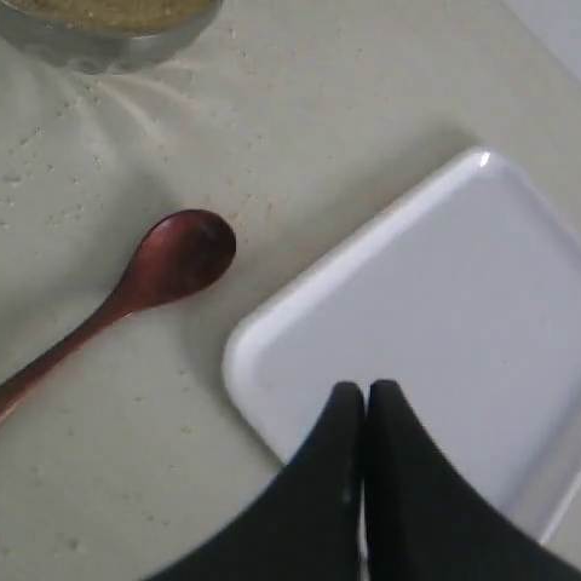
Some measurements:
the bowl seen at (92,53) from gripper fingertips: 23.2 cm
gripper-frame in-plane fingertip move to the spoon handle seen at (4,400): 15.2 cm left / 6.9 cm down
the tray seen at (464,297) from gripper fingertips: 26.8 cm
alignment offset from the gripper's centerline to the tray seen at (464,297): 6.3 cm right / 8.0 cm down
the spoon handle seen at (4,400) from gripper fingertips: 20.4 cm
